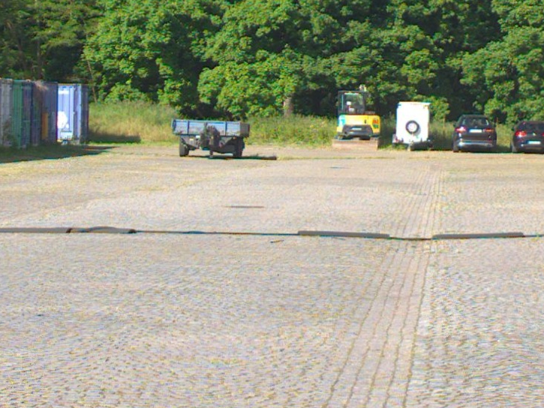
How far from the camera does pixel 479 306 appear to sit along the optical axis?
69.7 feet

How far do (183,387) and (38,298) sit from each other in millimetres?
6385

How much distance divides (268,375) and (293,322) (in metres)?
3.99

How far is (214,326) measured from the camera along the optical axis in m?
18.3

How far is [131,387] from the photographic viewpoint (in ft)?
45.8

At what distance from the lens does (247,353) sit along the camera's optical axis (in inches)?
636

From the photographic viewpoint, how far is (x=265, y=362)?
15.6 metres

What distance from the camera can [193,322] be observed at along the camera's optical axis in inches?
727

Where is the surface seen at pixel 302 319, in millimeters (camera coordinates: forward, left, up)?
(19362, -227, -862)

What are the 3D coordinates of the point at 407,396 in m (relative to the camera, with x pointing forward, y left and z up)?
(14.29, -0.75, -1.06)

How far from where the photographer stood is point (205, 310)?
1974cm

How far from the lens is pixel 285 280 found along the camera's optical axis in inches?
953

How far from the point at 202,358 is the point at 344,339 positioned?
219cm

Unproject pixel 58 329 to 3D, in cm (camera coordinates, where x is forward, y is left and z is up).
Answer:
(1733, 144, -84)

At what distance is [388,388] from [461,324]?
4.69 m

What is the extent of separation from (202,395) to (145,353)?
7.09 feet

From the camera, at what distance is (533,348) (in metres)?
17.2
